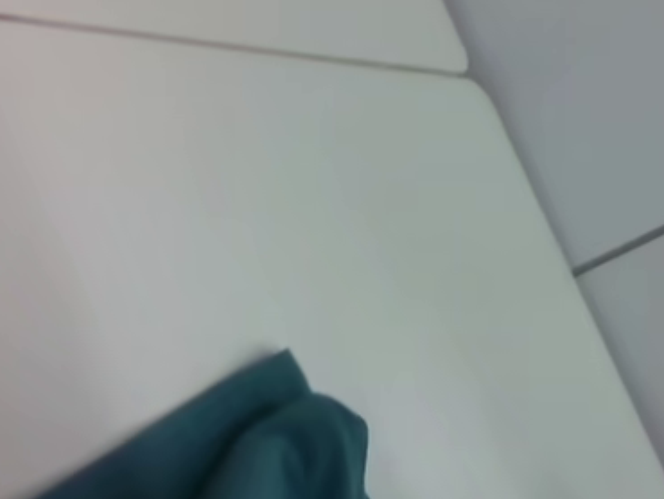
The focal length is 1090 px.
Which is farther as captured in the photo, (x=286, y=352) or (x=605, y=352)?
(x=605, y=352)

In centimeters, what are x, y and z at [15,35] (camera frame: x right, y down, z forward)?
(-13.7, -9.3, 49.7)

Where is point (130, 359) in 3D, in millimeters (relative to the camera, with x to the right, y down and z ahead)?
(-84, 46, 460)

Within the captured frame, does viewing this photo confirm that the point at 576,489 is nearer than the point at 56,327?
No

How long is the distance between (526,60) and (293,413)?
1.488 feet

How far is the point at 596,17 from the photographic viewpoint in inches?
32.36

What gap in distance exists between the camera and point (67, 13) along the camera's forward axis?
1.740 feet

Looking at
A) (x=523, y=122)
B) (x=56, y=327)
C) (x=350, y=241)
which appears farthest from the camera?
(x=523, y=122)

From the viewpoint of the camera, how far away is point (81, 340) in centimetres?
44.6

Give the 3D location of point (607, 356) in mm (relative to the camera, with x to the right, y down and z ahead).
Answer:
(213, 82, 832)

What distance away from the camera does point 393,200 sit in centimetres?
68.5

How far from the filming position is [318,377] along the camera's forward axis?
0.550m

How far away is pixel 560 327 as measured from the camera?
2.588 ft

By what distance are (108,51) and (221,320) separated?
5.57 inches

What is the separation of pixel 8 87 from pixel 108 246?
0.078m

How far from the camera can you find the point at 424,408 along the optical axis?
1.997 feet

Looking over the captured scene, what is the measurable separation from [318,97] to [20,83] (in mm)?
225

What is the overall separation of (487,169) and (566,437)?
0.212m

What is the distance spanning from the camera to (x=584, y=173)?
84.0 centimetres

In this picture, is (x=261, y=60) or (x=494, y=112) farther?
(x=494, y=112)

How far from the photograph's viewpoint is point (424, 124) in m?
0.765

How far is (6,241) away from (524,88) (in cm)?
52.0

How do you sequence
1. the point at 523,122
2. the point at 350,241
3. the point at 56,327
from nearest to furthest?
the point at 56,327
the point at 350,241
the point at 523,122
